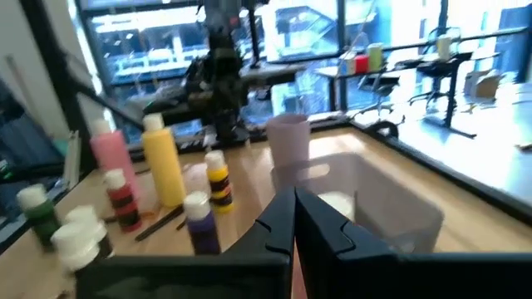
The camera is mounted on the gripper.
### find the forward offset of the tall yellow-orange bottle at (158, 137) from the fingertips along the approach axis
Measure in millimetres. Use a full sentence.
The along-axis distance from the fingertips to the tall yellow-orange bottle at (158, 137) works out to 323 mm.

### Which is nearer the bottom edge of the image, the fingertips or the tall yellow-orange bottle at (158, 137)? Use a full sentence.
The fingertips are closer to the bottom edge than the tall yellow-orange bottle at (158, 137).

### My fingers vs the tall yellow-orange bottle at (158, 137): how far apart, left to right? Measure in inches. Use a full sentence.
To line the gripper up with the tall yellow-orange bottle at (158, 137), it needs to move 7.8 in to the left.

